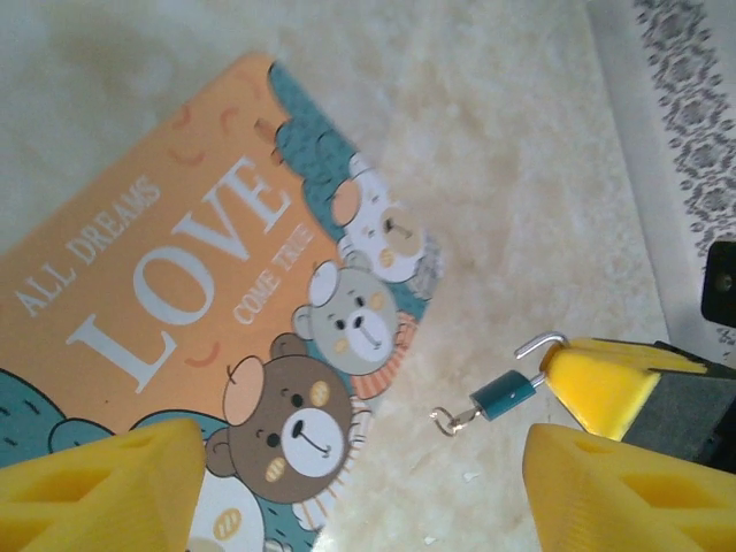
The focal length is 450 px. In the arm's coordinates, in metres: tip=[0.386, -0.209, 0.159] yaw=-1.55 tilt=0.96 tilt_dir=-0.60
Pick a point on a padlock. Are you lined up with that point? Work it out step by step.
Padlock: pixel (504, 395)
Going straight down, the gripper lands at: (229, 431)
Error right in the image ≈ 0.114 m
Error up in the image ≈ 0.014 m
Image right, in the arm's axes = (cos(yaw), sin(yaw)) = (cos(-1.55), sin(-1.55)) = (0.021, -1.000)
Image up, in the arm's axes = (-sin(yaw), cos(yaw)) = (1.000, 0.021)
Move = error right × image right + error up × image up = 0.114 × (0.021, -1.000) + 0.014 × (1.000, 0.021) = (0.016, -0.114) m
Goal = tip + move = (0.386, -0.209) + (0.016, -0.114) = (0.402, -0.323) m
Length of the move = √(0.016² + (-0.114)²) = 0.115 m
Lined up (within 0.02 m)? 0.115 ≥ 0.02, so no
